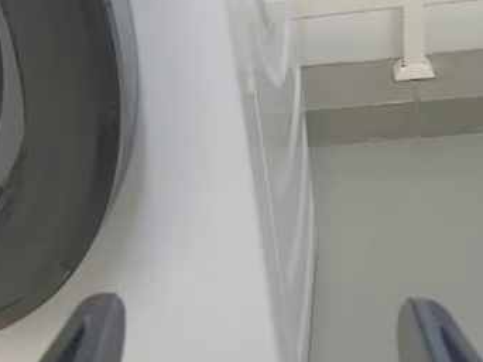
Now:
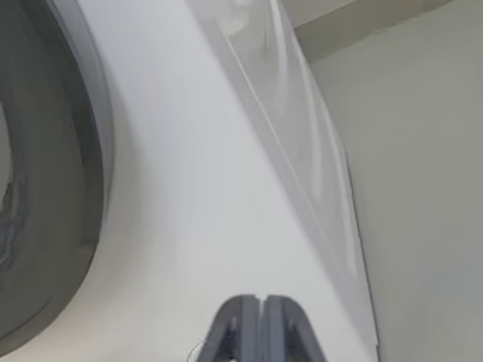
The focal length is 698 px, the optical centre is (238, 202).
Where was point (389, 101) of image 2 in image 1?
[366, 208]
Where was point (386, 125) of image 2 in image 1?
[358, 230]
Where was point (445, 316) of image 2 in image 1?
out of view
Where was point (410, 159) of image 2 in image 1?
[373, 270]
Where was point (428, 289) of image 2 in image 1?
out of view
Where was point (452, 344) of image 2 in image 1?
out of view
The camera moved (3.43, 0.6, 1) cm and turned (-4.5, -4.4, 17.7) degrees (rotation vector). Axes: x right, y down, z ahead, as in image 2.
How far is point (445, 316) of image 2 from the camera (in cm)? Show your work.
Match in image 1: out of view, so can't triangulate
Depth ≈ 66.4 cm
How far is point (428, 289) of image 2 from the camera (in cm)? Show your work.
Match in image 1: out of view, so can't triangulate
Depth ≈ 70.2 cm
